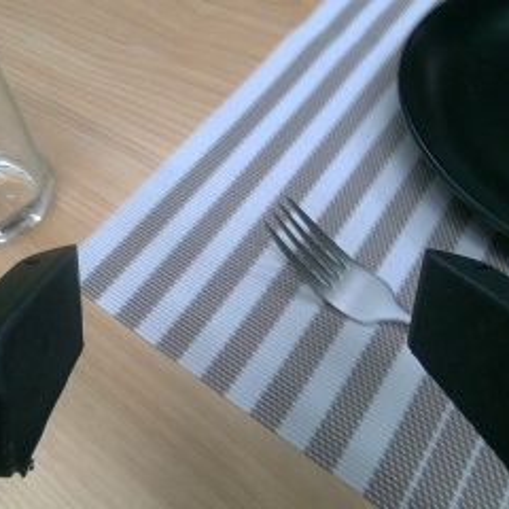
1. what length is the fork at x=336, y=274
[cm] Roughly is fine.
The estimate for the length of the fork at x=336, y=274 is 7 centimetres.
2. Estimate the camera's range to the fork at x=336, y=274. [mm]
From the lens, the fork at x=336, y=274 is about 194 millimetres away.
